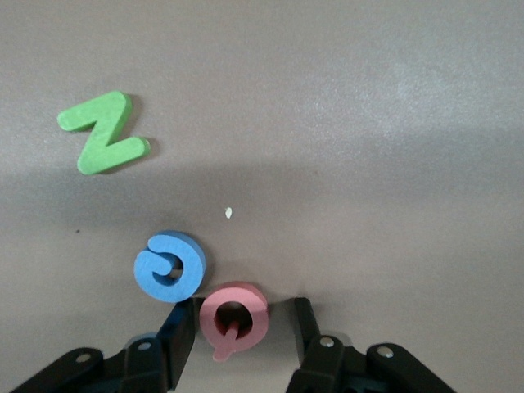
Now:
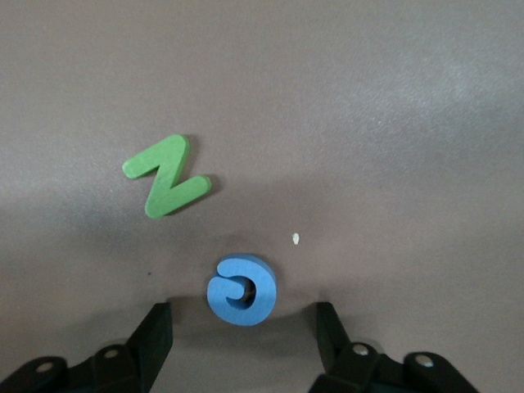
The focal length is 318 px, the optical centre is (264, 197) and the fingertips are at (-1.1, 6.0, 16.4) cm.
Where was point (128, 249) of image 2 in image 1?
[57, 203]
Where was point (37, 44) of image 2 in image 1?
out of view
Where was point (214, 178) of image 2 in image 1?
[154, 141]
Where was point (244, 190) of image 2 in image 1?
[182, 158]
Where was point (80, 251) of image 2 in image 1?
[6, 201]
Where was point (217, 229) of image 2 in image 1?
[151, 194]
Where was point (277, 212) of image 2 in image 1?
[213, 184]
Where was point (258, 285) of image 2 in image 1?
[186, 265]
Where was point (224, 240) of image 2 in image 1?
[158, 206]
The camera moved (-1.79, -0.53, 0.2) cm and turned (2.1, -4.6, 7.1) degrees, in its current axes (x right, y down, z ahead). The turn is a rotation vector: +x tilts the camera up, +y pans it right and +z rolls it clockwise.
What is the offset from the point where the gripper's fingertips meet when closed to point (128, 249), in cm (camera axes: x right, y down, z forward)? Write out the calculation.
In image 1: (57, 203)
Lens distortion: small
With the camera's turn undone = (57, 203) rotated by (-2.1, 4.6, -7.1) degrees = (94, 237)
Disparity in x = 94 - 128 = -34 px
Pixels from centre = 94 - 264 = -170 px
Depth = (focal length · move right - pixels from centre · move ahead) / disparity = (318 · (-1.79) - (-170) · 0.2) / (-34) = (-569.22 - (-34)) / (-34) = -535.22 / (-34) = 15.7 cm
Right of the camera = (x - centre x) · depth / focal length = (128 - 264) · 15.7 / 318 = -6.7 cm
Down from the camera = (y - centre y) · depth / focal length = (249 - 197) · 15.7 / 318 = 2.6 cm
From the fingertips = (right, down, depth) - fingertips = (-6.7, 2.6, 15.7) - (-1.1, 6.0, 16.4) = (-5.6, -3.4, -0.7) cm
If I closed now, would that point be between the fingertips? no
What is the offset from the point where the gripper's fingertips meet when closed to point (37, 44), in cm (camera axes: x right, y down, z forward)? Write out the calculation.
In image 1: out of view, so can't triangulate
Estimated depth ≈ 14.7 cm
Right of the camera ≈ -10.6 cm
Down from the camera ≈ -7.2 cm
From the fingertips = (right, down, depth) - fingertips = (-10.6, -7.2, 14.7) - (-1.1, 6.0, 16.4) = (-9.5, -13.2, -1.7) cm
If I closed now, would that point be between the fingertips? no
